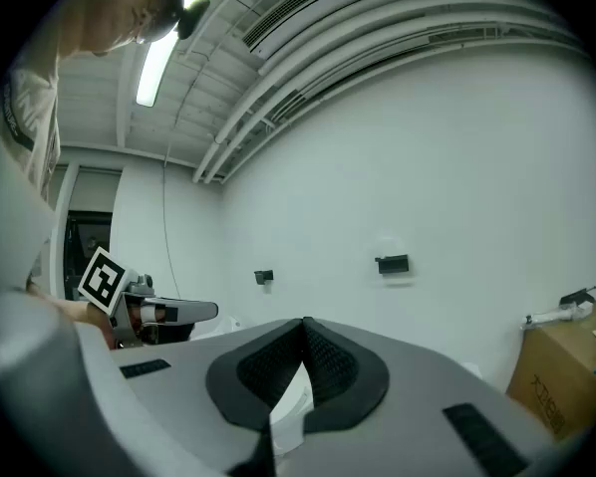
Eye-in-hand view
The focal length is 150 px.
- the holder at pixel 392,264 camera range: 75 centimetres
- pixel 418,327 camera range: 62 centimetres
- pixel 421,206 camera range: 66 centimetres
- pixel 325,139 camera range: 109 centimetres
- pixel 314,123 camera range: 117 centimetres
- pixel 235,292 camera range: 187 centimetres
